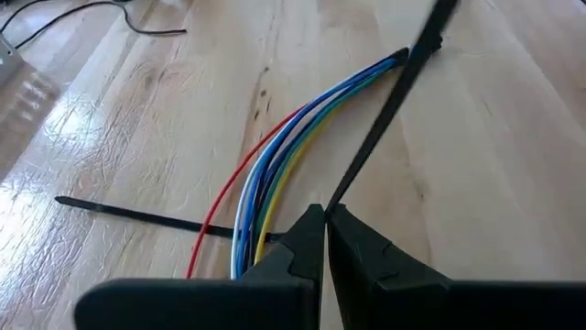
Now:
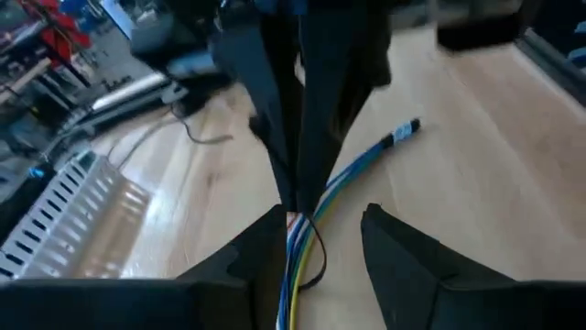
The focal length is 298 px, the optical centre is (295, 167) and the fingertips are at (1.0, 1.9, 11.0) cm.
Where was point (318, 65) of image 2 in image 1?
out of view
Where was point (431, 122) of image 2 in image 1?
[453, 44]
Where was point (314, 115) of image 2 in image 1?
out of view
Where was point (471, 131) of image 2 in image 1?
[503, 61]
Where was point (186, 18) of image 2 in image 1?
out of view
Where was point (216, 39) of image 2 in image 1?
out of view
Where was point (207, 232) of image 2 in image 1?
[139, 142]
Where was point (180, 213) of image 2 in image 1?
[103, 115]
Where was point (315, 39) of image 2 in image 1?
out of view
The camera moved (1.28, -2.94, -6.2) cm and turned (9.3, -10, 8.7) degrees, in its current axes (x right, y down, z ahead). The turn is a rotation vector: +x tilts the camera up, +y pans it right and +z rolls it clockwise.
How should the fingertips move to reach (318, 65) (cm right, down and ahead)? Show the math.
Match in image 1: out of view, so can't triangulate
Estimated depth ≈ 10.9 cm
Right of the camera = (x − centre x) × depth / focal length = (318 − 295) × 10.9 / 298 = 0.8 cm
Down from the camera = (y − centre y) × depth / focal length = (65 − 167) × 10.9 / 298 = -3.7 cm
Offset = (right, down, depth) − fingertips = (0.8, -3.7, 10.9) − (1.0, 1.9, 11.0) = (-0.2, -5.6, -0.1) cm
Between the fingers? no
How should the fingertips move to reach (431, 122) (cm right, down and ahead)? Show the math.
Match in image 1: (453, 44)
Lens distortion: small
With the camera's turn undone = (453, 44) rotated by (-9.3, 10, -8.7) degrees = (495, 61)
Parallax in x = 495 − 431 = 64 px
Pixels from centre = 495 − 295 = 200 px
Depth = (focal length × move right − pixels from centre × move ahead) / parallax = (298 × 1.28 − 200 × (-6.2)) / 64 = (381.44 − (-1240)) / 64 = 1621.44 / 64 = 25.3 cm
Right of the camera ≈ 11.7 cm
Down from the camera ≈ -3.8 cm
Offset = (right, down, depth) − fingertips = (11.7, -3.8, 25.3) − (1.0, 1.9, 11.0) = (10.7, -5.7, 14.3) cm
Between the fingers? no
